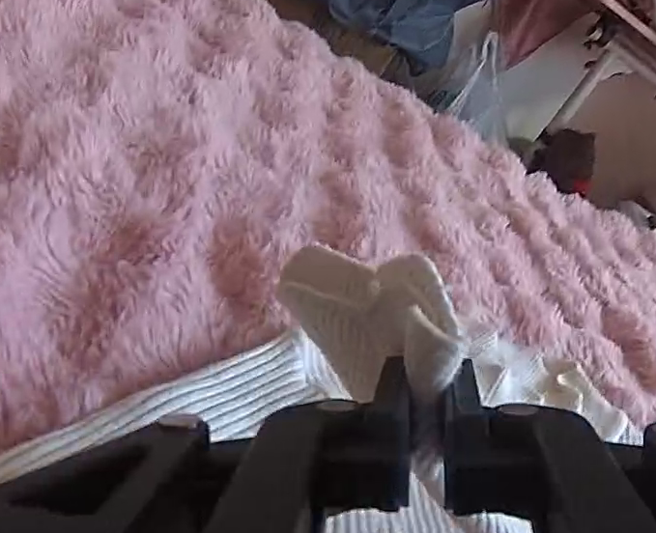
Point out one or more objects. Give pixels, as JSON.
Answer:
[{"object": "sleeve cuff", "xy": [367, 310]}]

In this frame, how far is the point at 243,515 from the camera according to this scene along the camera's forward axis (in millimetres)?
76

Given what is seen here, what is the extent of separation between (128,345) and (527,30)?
150.0cm

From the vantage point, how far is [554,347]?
49.9cm

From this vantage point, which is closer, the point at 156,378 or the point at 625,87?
the point at 156,378

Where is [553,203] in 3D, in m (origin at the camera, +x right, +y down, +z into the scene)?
(0.264, -0.073, 0.822)

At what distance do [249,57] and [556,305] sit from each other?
341mm

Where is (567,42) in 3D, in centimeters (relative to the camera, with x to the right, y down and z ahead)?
(55.7, -52.8, 157.8)

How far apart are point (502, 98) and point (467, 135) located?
0.913 m

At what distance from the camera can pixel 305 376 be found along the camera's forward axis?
34.1 centimetres

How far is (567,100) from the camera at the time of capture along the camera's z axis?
1.513 m

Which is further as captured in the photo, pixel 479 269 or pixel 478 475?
pixel 479 269

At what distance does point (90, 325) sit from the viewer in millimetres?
298

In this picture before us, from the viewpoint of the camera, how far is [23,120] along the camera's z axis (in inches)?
13.84

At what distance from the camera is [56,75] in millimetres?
404

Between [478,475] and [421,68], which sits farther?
[421,68]

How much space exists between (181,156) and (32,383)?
197mm

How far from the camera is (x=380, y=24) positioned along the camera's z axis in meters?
1.355
